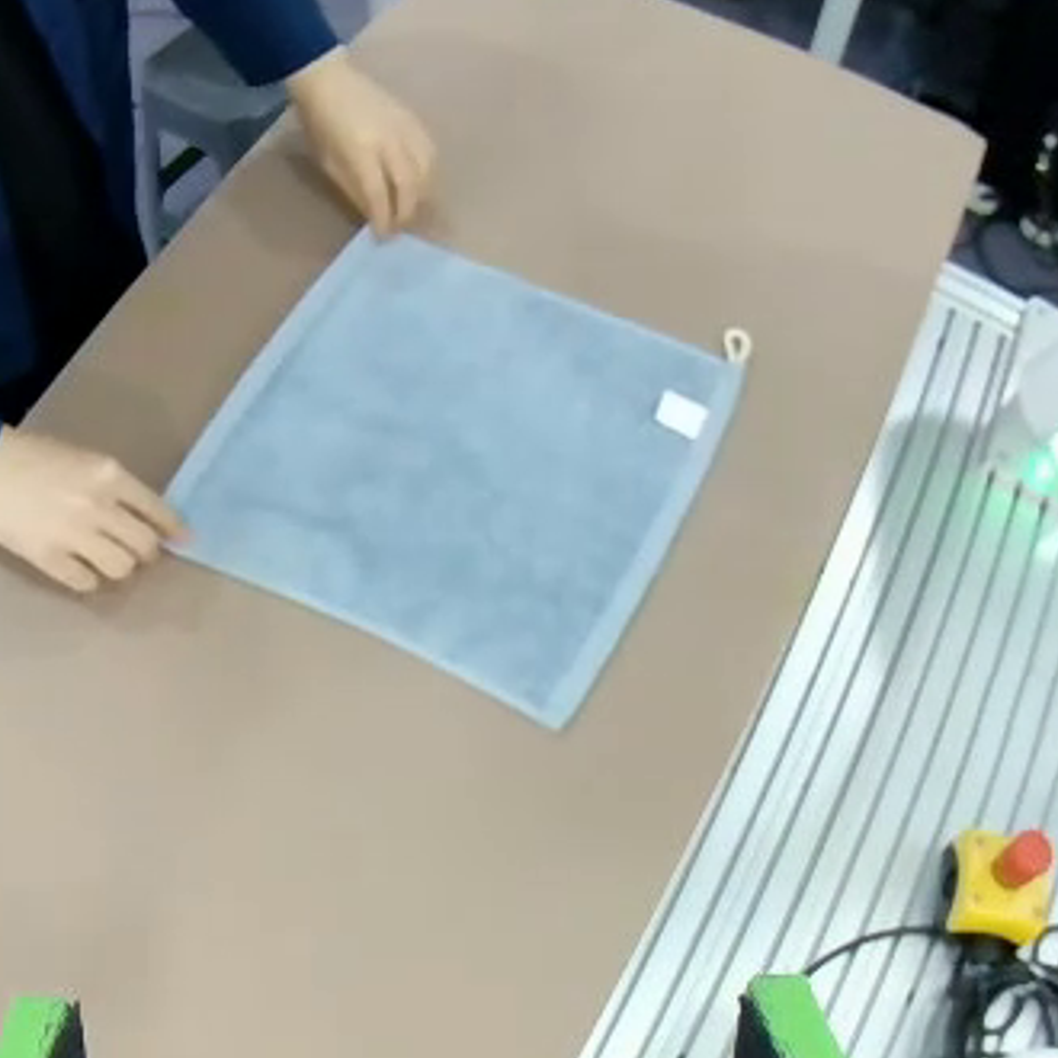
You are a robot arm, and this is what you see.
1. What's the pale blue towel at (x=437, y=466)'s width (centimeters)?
34.7 cm
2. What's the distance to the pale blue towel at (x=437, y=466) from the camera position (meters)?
0.853 m
